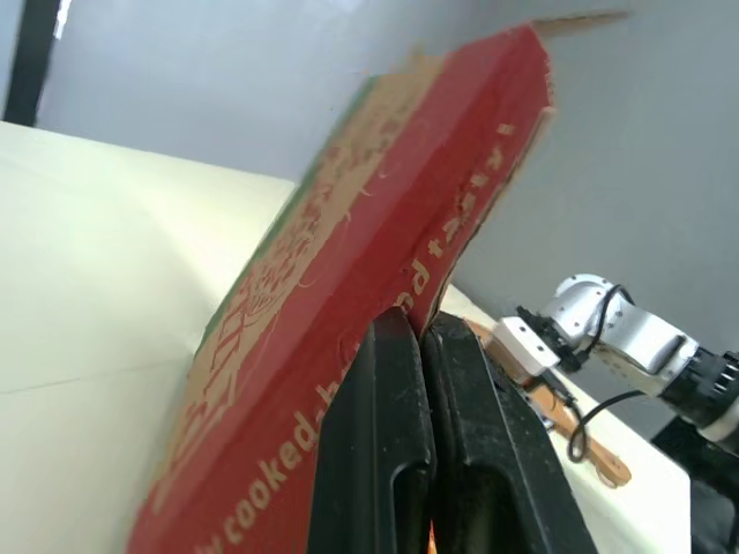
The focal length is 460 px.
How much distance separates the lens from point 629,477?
0.52 metres

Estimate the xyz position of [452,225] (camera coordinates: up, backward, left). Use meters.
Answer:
(0.012, -0.102, -0.019)

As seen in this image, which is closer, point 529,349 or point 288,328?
point 288,328

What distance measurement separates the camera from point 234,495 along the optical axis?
12.5 centimetres

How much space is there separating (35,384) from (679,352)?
45.9 cm

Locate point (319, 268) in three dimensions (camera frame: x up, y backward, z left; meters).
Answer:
(0.003, -0.146, 0.016)

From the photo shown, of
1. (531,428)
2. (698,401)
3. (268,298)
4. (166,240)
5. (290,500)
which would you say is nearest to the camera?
(531,428)

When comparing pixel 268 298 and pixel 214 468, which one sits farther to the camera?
pixel 268 298

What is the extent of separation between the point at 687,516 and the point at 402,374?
2.131 ft

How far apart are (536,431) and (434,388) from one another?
15 millimetres

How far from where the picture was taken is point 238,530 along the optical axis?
0.12 m

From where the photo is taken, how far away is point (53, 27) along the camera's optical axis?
609 mm

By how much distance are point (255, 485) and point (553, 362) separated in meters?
0.30

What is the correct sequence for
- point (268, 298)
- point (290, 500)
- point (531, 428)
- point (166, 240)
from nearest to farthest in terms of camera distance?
point (531, 428), point (290, 500), point (268, 298), point (166, 240)

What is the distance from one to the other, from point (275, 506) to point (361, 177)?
0.11 m

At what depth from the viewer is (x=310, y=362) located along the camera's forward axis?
0.12 metres

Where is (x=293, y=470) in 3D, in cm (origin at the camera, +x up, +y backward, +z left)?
(-4.9, -11.6, 1.9)

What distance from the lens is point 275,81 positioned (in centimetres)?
83.9

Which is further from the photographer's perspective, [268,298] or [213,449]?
[268,298]

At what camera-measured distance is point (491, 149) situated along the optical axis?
10.1cm

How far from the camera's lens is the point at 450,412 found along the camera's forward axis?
0.209 feet

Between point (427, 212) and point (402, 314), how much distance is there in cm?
2.7

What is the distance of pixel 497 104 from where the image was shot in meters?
0.10
